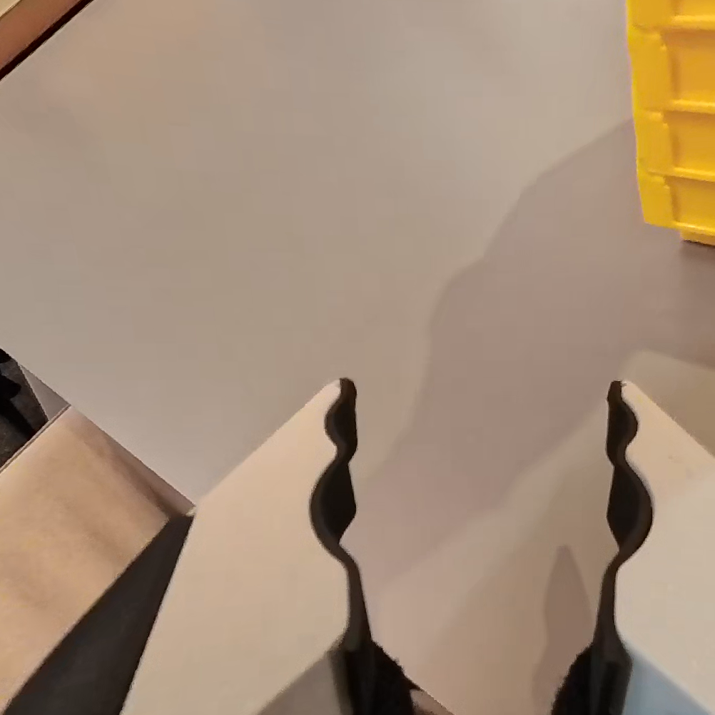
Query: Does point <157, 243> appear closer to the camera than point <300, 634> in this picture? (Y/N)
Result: N
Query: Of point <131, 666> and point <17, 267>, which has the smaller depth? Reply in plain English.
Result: Going with point <131, 666>.
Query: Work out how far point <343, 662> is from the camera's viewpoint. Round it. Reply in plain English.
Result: Somewhere near 0.07 metres.
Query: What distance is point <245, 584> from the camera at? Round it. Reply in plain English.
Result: About 0.08 metres.
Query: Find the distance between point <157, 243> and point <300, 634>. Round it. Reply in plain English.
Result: Looks like 0.41 metres.
